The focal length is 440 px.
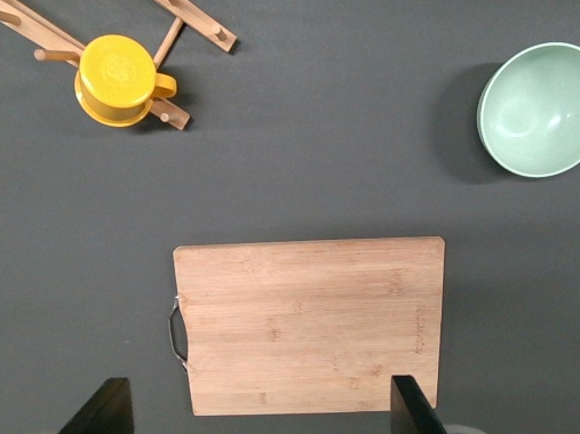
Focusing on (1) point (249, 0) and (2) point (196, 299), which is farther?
(2) point (196, 299)

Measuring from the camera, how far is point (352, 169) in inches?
20.86

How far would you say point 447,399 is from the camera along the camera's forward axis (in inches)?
23.35

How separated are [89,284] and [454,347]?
484 millimetres

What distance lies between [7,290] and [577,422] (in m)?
0.791

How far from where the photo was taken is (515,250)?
21.54 inches

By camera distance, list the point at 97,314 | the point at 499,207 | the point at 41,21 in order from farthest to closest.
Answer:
the point at 97,314 → the point at 499,207 → the point at 41,21

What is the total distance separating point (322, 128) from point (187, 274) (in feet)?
0.795

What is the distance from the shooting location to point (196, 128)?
523mm

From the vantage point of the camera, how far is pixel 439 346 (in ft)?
1.888

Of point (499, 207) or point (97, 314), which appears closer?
point (499, 207)

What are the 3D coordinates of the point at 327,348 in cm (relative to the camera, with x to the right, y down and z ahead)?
(4.9, 17.2, 56.8)

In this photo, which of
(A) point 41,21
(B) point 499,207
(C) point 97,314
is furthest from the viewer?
(C) point 97,314

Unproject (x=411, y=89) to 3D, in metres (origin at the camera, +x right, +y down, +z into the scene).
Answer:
(0.138, -0.145, 0.509)

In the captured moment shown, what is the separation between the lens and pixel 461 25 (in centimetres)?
49.4

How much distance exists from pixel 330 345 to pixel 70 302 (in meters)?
0.343

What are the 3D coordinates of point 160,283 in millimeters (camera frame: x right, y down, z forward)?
(-166, 86, 564)

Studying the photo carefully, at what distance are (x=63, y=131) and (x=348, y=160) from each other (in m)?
0.338

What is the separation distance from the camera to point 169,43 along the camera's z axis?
0.497 meters

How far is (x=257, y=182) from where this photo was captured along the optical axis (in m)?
0.535

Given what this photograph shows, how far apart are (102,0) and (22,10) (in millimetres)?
84

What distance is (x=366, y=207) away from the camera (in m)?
0.539
